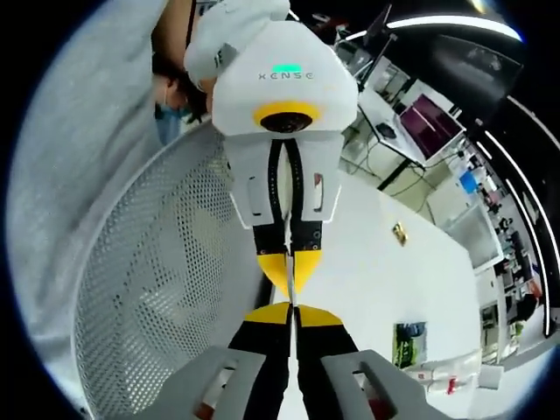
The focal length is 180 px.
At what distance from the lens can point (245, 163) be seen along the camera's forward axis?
0.11 m

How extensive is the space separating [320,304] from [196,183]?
0.863ft

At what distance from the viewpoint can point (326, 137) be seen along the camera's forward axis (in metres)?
0.10

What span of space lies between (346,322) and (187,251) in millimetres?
285

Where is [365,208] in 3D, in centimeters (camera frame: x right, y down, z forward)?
(19.8, -2.8, 46.8)

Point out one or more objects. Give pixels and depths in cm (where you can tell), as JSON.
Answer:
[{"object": "grey sleeve", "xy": [79, 131]}, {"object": "monitor", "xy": [429, 114], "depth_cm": 53.2}]

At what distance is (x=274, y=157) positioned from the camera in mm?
118

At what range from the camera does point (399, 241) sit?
0.46 metres

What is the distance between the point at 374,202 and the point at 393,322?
335 millimetres

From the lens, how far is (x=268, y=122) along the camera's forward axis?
67mm

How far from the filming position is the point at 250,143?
107 millimetres

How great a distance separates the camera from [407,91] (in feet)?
10.28

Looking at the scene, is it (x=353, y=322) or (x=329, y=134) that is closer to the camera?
(x=329, y=134)

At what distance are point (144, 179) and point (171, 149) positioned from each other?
3.1 centimetres

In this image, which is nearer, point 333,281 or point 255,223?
point 255,223

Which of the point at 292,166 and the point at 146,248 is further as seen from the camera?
the point at 292,166

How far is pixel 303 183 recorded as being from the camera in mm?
120

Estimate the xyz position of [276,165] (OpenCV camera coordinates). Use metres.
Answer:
(-0.010, -0.036, 0.122)
